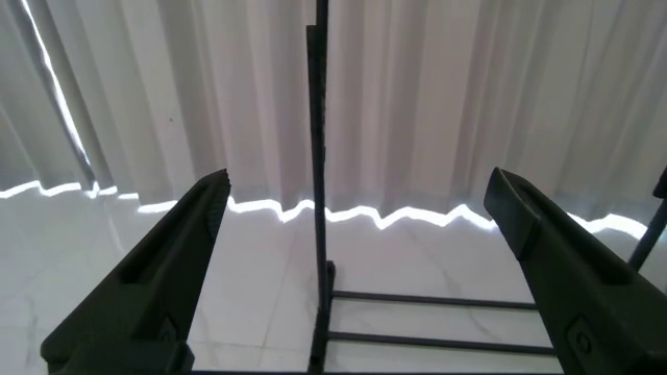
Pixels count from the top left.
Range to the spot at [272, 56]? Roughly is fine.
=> roughly 1086 mm
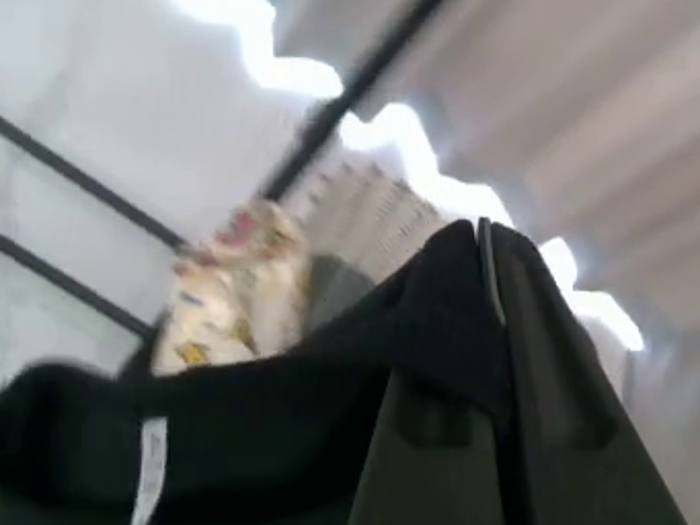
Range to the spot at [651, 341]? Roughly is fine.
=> roughly 1410 mm
